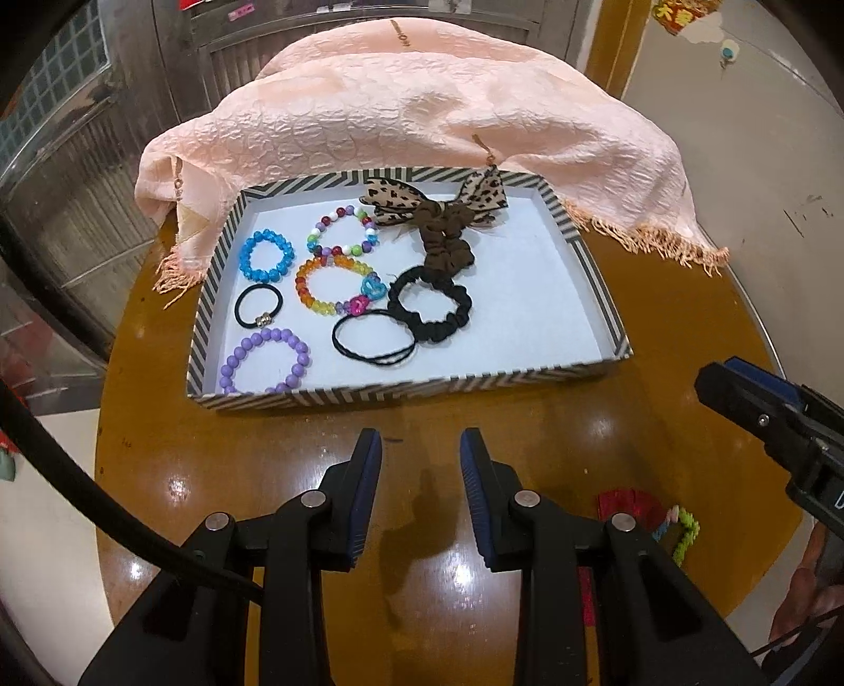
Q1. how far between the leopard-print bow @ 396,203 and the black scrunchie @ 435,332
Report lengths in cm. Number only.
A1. 12.9

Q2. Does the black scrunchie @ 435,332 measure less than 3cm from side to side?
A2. No.

